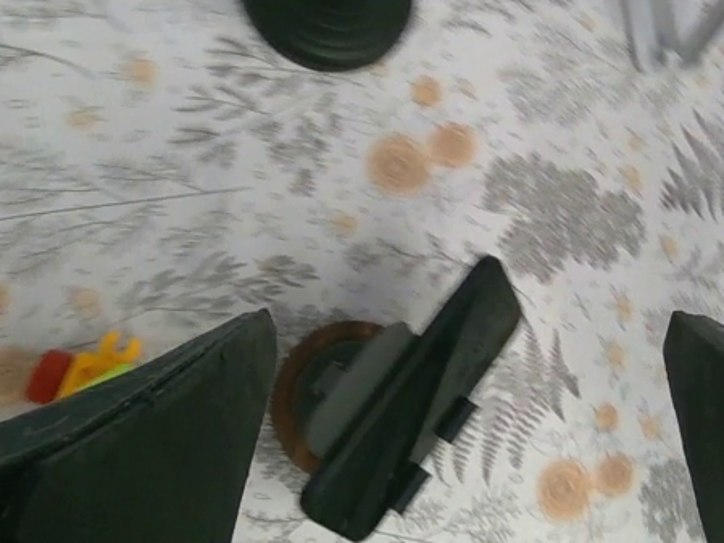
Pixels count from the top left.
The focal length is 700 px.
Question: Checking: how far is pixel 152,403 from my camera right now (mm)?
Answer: 101 mm.

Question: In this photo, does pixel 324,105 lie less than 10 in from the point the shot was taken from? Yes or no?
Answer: No.

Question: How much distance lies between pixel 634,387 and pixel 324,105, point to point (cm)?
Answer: 28 cm.

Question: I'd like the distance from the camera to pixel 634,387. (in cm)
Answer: 47 cm.

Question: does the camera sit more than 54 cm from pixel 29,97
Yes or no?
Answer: No.

